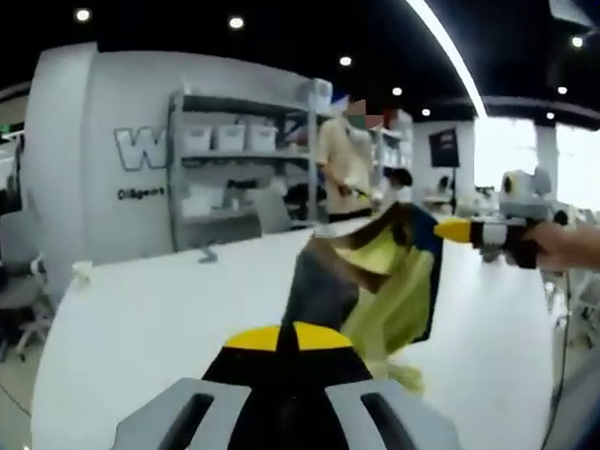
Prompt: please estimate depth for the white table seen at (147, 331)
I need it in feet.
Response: ~1.3 ft

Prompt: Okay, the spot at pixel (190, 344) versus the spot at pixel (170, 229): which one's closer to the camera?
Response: the spot at pixel (190, 344)

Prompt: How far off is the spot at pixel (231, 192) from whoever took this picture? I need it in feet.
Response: ~8.9 ft

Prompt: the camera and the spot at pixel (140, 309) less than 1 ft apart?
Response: no

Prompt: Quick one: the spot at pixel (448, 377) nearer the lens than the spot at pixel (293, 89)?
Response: yes

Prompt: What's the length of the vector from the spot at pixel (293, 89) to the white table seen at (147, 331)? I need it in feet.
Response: ~11.4 ft

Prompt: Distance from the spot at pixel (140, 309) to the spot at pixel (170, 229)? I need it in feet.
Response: ~6.9 ft

